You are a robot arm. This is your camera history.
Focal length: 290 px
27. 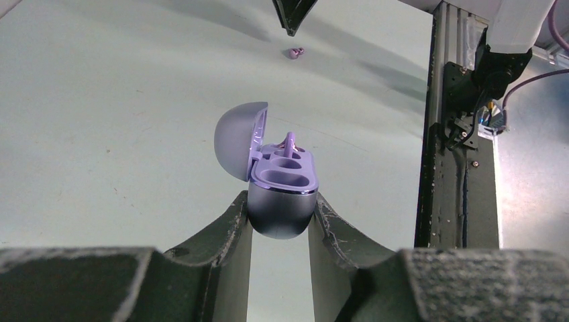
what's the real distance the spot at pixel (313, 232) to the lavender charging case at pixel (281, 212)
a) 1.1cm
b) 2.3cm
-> b) 2.3cm
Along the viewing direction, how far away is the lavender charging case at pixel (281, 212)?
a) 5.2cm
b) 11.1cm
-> b) 11.1cm
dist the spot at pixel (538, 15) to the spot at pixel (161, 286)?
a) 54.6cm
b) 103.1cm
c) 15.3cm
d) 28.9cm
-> a) 54.6cm
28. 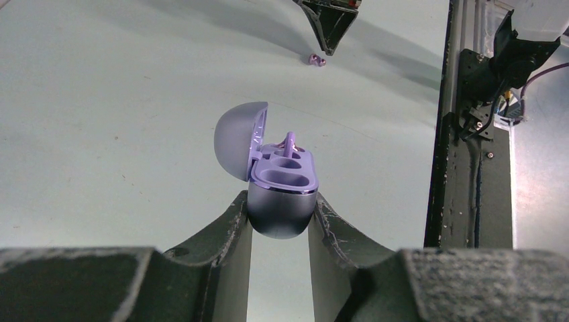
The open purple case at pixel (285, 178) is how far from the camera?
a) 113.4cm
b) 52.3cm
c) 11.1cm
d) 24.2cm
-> c) 11.1cm
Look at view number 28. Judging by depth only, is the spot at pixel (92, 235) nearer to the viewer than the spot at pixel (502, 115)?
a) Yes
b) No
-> a) Yes
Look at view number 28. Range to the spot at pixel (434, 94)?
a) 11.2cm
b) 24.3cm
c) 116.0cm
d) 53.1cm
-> d) 53.1cm
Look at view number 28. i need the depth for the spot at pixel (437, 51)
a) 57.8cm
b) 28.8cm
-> a) 57.8cm
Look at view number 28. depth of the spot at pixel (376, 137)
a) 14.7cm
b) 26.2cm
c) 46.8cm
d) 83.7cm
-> c) 46.8cm
